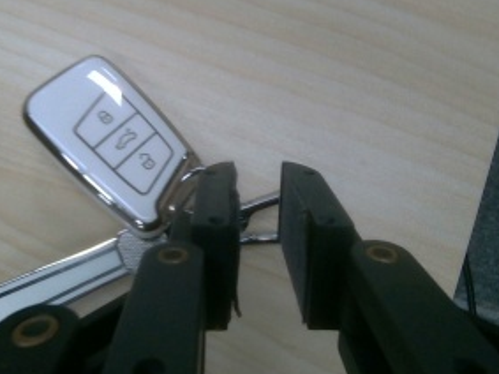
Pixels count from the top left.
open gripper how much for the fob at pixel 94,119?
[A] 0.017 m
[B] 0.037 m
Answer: B
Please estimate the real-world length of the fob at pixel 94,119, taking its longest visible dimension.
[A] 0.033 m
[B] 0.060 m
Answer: B
